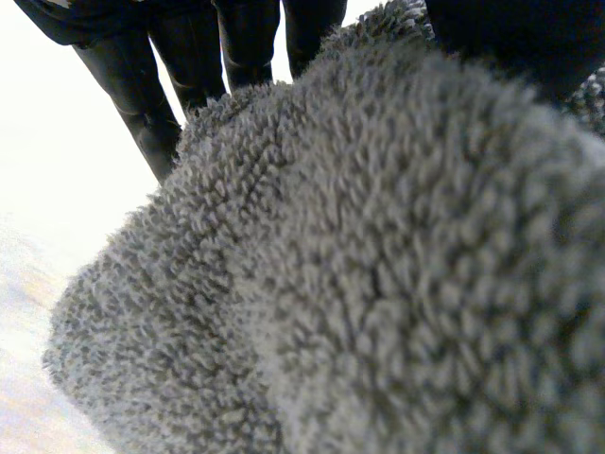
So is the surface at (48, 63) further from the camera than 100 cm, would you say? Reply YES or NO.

NO

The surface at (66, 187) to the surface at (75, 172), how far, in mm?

Roughly 25 mm in a straight line.

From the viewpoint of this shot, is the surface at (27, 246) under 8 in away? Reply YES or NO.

NO

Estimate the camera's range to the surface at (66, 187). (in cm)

Maybe 52.1 cm.

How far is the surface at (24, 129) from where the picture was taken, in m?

It's about 0.513 m away.

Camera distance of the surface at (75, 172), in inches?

Depth: 20.8 in.

